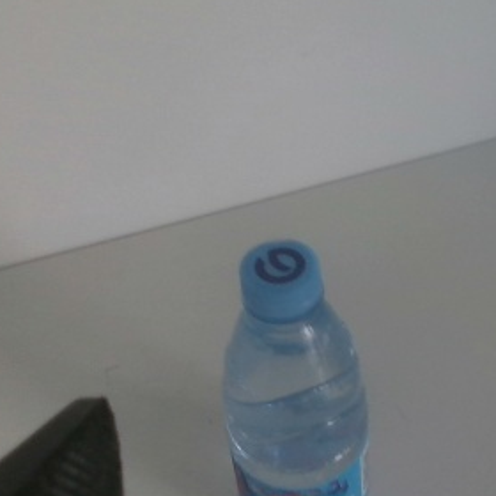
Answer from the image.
the blue ribbed cap at (x=280, y=275) width:
3.0 cm.
the blue-capped bottle at (x=296, y=417) z-depth:
32.7 cm.
straight-line distance the blue-capped bottle at (x=296, y=417) to the blue ribbed cap at (x=280, y=275):
6.6 cm.
